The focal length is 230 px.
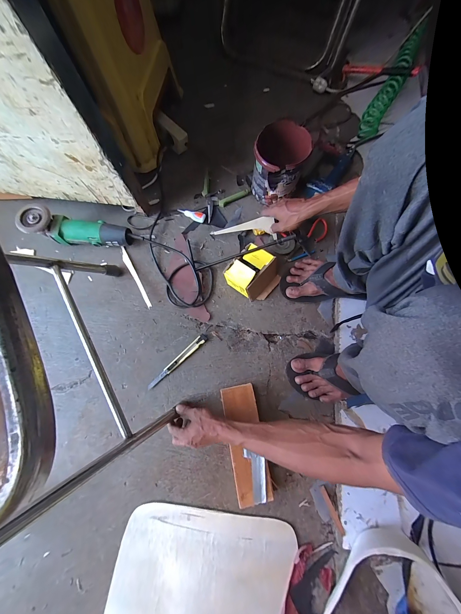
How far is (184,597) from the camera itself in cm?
46.5

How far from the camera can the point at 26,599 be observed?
18.40 inches

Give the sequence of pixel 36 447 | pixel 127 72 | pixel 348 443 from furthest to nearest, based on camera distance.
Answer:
pixel 127 72
pixel 348 443
pixel 36 447

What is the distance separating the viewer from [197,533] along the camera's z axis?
0.493m

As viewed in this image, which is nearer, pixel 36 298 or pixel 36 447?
pixel 36 447

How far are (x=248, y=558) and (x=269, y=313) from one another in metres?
0.529

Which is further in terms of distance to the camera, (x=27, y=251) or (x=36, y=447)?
(x=27, y=251)

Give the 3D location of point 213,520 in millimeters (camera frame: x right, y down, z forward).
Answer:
(-37, 458, 493)

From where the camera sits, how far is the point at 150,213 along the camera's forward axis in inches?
27.06

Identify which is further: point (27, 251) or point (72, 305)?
point (27, 251)

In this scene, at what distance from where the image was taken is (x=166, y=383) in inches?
22.31

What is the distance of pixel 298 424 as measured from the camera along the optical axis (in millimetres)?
395

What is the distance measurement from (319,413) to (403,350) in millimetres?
443

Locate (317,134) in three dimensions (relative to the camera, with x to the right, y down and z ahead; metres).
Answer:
(0.297, -0.593, 0.790)

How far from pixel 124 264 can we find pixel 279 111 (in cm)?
76.2

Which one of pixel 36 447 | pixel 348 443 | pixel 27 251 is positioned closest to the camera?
pixel 36 447

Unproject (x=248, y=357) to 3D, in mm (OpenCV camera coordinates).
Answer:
(46, 129, 586)

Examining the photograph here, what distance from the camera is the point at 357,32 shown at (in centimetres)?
84.3

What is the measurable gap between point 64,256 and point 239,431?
2.136ft

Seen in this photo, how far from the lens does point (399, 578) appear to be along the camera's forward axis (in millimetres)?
463

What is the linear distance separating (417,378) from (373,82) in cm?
110.9

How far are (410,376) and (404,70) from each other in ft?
3.612

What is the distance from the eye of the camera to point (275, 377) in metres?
0.578
